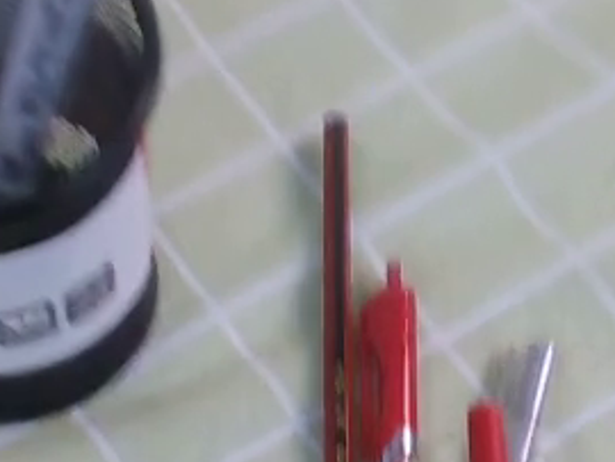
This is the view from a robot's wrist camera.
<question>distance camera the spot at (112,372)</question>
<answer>about 36.2 centimetres</answer>
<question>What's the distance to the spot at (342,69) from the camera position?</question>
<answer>about 42.8 centimetres</answer>
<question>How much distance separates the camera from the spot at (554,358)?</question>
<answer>about 37.4 centimetres</answer>
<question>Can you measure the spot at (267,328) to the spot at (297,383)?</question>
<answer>about 1.8 centimetres</answer>
